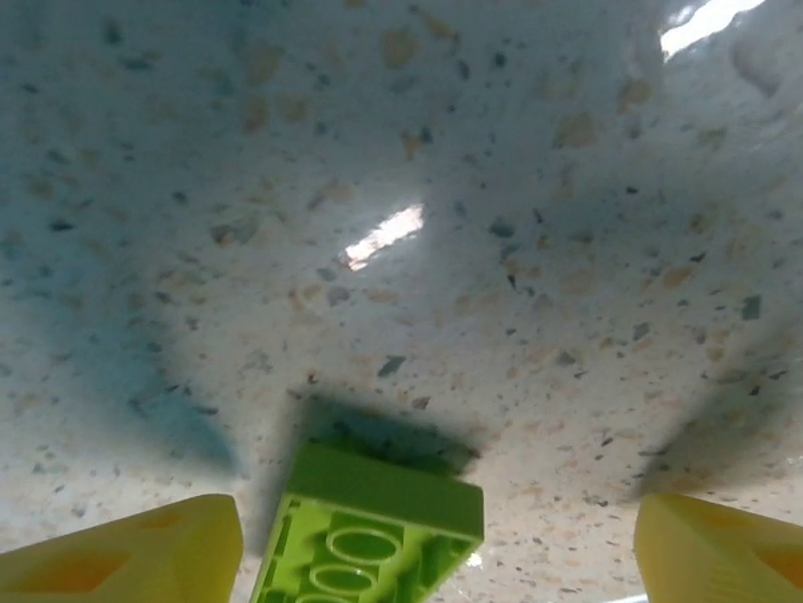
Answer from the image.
Prompt: what in-plane offset gets the end effector aligned with the upended green brick in the wrist cam view
Answer in cm.
Response: left: 1.2; down: 0.0

